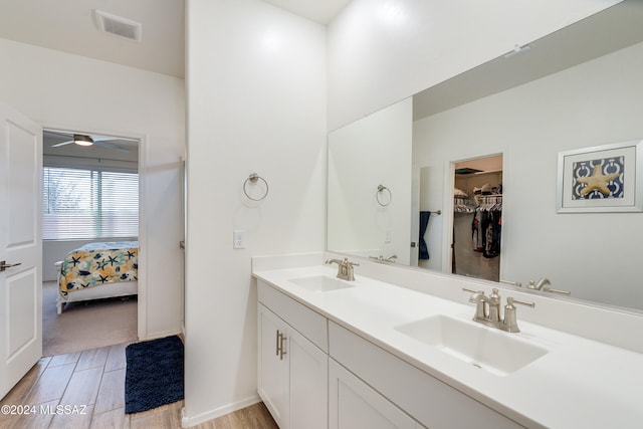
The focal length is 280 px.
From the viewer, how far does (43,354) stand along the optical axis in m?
2.52

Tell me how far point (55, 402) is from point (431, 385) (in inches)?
99.5

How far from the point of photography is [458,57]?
130 cm

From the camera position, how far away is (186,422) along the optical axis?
1.69m

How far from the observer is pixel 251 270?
189 centimetres

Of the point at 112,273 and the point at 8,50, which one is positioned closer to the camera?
the point at 8,50

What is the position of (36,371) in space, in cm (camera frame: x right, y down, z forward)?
(-229, 126, 227)

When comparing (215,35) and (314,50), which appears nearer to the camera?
(215,35)

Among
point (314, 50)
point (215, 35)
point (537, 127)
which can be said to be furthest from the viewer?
point (314, 50)

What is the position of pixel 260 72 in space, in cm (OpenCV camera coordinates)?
(-42, -98, 194)

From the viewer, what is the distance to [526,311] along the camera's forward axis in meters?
1.04

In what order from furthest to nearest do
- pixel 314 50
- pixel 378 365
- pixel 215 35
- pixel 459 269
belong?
pixel 314 50
pixel 215 35
pixel 459 269
pixel 378 365

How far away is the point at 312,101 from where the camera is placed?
7.11 feet

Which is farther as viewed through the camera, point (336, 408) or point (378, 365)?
point (336, 408)

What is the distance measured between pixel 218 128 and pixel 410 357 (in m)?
1.65

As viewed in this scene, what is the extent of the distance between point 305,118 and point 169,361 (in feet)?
7.72

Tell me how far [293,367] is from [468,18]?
182 cm

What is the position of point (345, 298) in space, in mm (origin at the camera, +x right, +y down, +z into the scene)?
(111, 397, 1324)

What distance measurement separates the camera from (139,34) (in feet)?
7.71

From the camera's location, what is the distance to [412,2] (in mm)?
1503

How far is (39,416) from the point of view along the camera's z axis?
5.82 feet

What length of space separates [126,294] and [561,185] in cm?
475

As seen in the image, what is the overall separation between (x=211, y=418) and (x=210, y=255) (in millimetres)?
1008
